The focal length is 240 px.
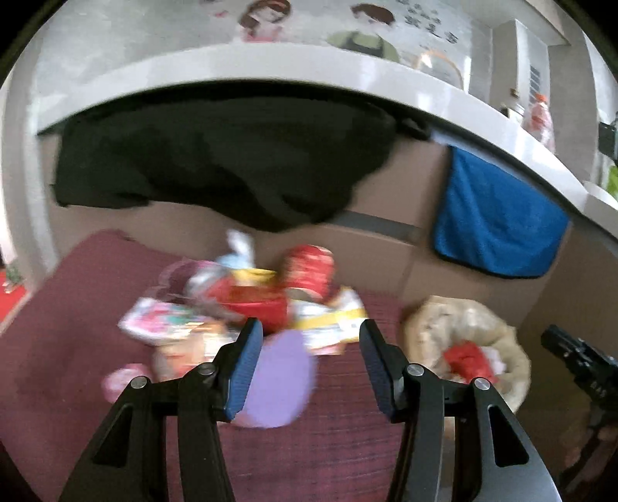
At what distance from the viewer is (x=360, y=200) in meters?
0.31

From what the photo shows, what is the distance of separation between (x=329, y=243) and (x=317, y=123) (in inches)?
6.69

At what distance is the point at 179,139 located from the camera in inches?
9.87

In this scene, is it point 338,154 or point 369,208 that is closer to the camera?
point 338,154

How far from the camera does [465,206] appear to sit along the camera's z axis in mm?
280

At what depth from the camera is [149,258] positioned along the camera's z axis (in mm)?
346

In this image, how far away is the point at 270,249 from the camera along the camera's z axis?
1.169 ft

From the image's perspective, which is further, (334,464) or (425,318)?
(425,318)

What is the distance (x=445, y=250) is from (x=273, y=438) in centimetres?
33.1

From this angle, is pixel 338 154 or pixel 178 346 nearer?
pixel 178 346

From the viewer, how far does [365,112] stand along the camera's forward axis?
231 millimetres

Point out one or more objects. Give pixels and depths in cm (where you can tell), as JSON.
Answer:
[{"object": "red can", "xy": [309, 270], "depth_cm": 30.2}, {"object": "maroon cloth", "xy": [77, 309]}]

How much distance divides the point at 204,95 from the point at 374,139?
0.23 m

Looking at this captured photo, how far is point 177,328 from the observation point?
201 mm

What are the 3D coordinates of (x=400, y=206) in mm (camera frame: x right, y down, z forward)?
(125, -77, 308)

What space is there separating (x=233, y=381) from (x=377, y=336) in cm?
6.3

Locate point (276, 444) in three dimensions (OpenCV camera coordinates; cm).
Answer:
(-2.9, 15.7, 15.8)

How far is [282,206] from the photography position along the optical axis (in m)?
0.27
